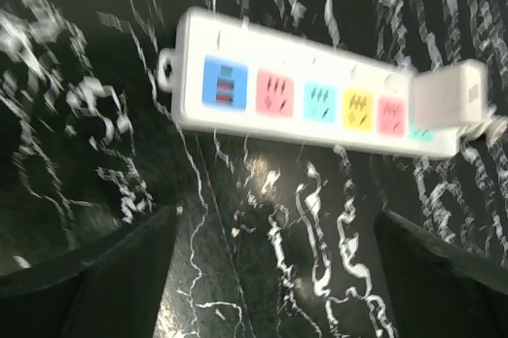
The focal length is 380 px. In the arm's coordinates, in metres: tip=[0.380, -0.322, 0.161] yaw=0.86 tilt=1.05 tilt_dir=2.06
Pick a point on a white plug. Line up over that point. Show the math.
White plug: at (451, 97)
Where the gripper would land: (168, 210)
Error right in the picture ≈ 0.222 m
Error up in the picture ≈ 0.100 m
Picture right, in the arm's axes = (cos(yaw), sin(yaw)) = (cos(0.86), sin(0.86)) = (0.652, 0.758)
Picture up, in the arm's axes = (-sin(yaw), cos(yaw)) = (-0.758, 0.652)
Move = error right * picture right + error up * picture up = 0.222 * (0.652, 0.758) + 0.100 * (-0.758, 0.652) = (0.069, 0.233) m
Target = tip + move = (0.380, -0.322) + (0.069, 0.233) = (0.449, -0.089) m
Length of the move = sqrt(0.069^2 + 0.233^2) = 0.243 m
Lined up before moving (within 0.02 m)? 0.243 >= 0.02, so no
